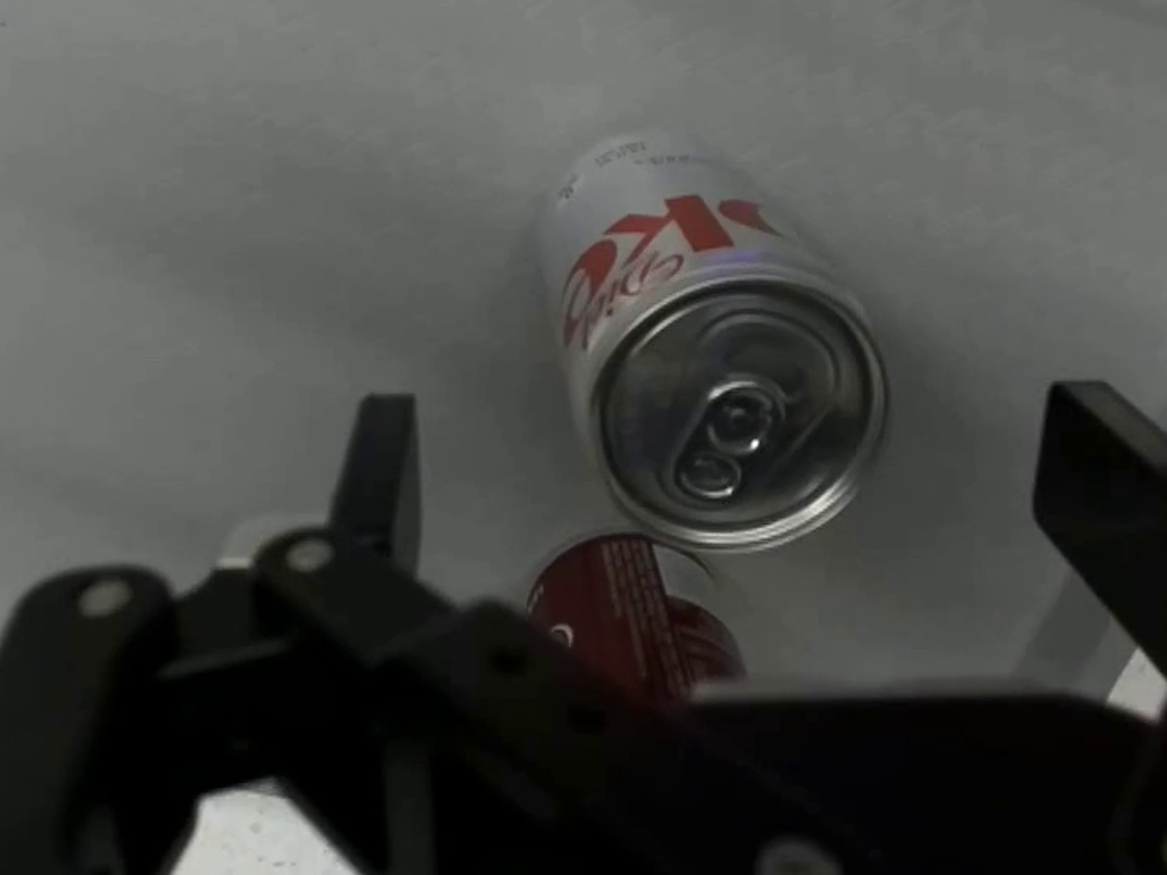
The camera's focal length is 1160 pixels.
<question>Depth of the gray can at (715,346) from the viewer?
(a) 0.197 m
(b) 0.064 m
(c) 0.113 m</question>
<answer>a</answer>
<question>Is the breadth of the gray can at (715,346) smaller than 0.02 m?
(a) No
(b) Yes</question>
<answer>a</answer>
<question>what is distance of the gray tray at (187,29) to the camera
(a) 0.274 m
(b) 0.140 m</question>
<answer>a</answer>
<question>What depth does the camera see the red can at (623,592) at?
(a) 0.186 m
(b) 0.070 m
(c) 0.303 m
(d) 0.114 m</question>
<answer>c</answer>
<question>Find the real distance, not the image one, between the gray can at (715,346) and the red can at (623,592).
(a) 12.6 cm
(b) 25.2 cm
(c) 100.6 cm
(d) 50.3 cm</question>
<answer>a</answer>
